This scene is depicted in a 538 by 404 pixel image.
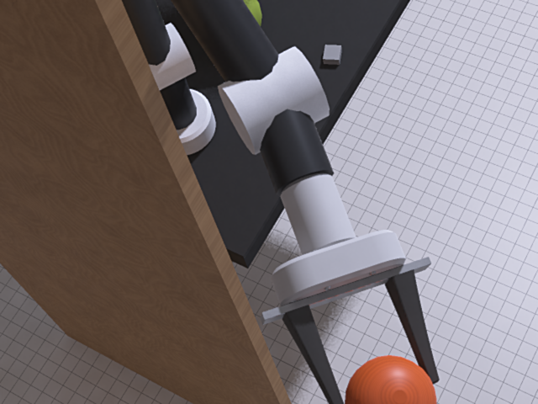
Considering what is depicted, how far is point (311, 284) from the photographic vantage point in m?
0.653

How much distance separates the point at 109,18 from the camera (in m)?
0.632

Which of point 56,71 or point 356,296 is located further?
point 356,296

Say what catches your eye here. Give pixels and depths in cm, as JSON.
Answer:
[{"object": "block", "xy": [332, 55], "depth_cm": 115.9}]

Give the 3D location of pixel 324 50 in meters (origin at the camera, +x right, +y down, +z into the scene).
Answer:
(0.069, -0.186, 1.165)

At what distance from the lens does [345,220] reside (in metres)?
0.683

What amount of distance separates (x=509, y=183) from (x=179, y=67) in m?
1.106

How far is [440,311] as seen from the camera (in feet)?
6.016

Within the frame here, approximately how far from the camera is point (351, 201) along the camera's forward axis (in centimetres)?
197.6

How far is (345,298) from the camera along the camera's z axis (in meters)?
1.875

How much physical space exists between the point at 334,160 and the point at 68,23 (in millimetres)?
1397

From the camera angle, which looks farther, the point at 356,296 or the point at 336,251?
the point at 356,296

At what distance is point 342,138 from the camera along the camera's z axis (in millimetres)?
2052

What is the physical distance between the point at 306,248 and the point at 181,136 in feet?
1.498

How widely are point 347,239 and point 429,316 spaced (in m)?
1.199

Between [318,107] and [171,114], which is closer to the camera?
[318,107]

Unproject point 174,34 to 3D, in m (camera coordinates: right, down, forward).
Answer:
(-0.100, -0.178, 1.007)

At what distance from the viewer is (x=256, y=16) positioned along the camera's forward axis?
115.4 cm
